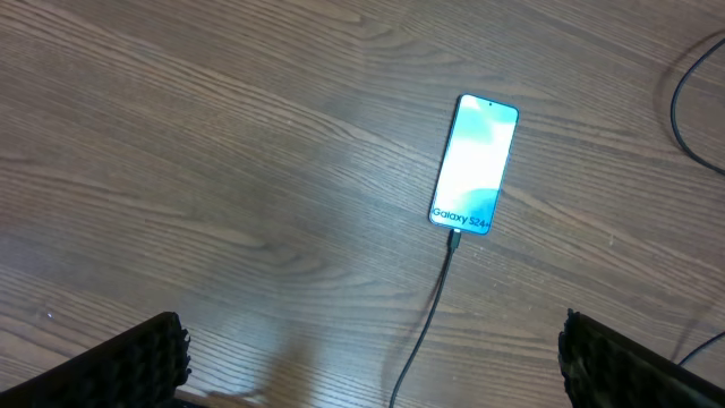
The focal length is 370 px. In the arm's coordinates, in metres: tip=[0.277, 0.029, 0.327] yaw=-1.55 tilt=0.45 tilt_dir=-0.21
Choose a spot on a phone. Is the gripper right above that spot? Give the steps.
Phone: pixel (484, 119)
Going straight down, the gripper lands at: (329, 228)
Error right in the picture ≈ 0.179 m
Error up in the picture ≈ 0.130 m
Picture right, in the arm's axes = (cos(yaw), sin(yaw)) = (cos(-1.55), sin(-1.55)) = (0.021, -1.000)
Picture up, in the arm's axes = (-sin(yaw), cos(yaw)) = (1.000, 0.021)
Move = error right × picture right + error up × picture up = 0.179 × (0.021, -1.000) + 0.130 × (1.000, 0.021) = (0.134, -0.176) m
Goal = tip + move = (0.277, 0.029) + (0.134, -0.176) = (0.411, -0.147) m
Length of the move = √(0.134² + (-0.176)²) = 0.221 m
Lined up (within 0.02 m)? 0.221 ≥ 0.02, so no
